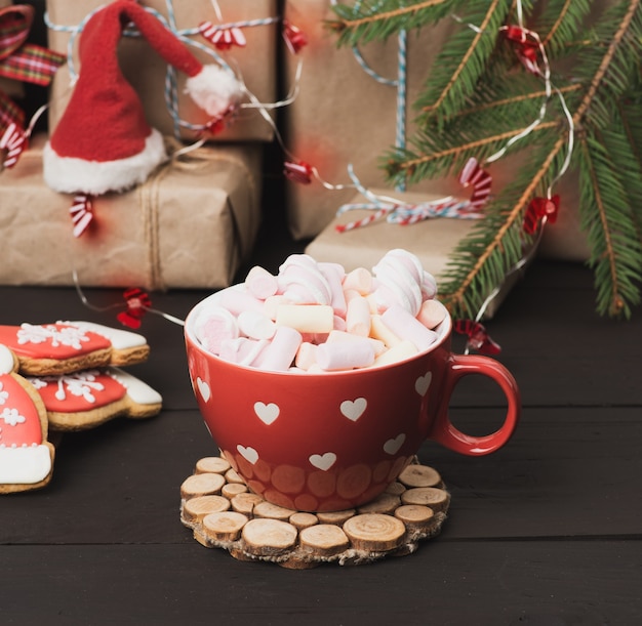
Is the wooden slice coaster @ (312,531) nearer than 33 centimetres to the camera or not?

nope

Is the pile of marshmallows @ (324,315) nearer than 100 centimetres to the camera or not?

yep

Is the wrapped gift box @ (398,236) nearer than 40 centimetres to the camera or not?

nope

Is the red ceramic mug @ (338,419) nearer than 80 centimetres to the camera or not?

yep

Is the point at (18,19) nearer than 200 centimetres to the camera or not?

yep

